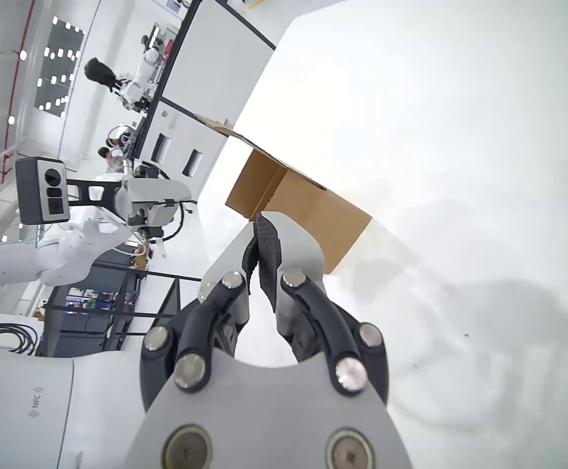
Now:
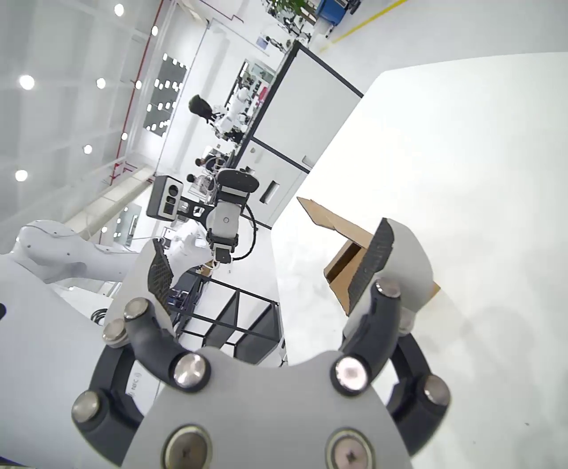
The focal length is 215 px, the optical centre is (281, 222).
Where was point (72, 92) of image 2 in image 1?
out of view
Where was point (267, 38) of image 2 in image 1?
[179, 1]
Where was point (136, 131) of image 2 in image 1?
[26, 112]
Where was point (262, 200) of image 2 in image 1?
[186, 173]
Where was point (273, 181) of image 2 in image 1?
[195, 150]
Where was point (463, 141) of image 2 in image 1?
[372, 67]
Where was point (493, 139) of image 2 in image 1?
[400, 59]
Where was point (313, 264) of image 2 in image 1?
[240, 226]
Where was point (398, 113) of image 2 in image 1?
[311, 53]
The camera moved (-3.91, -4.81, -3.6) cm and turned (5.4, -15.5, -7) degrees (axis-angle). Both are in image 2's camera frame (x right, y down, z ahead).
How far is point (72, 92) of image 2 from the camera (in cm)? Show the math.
In image 1: out of view, so can't triangulate
Depth ~ 401.4 cm
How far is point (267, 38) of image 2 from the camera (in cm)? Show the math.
In image 1: (179, 1)
Lens distortion: too large to triangulate
Depth ~ 515.3 cm
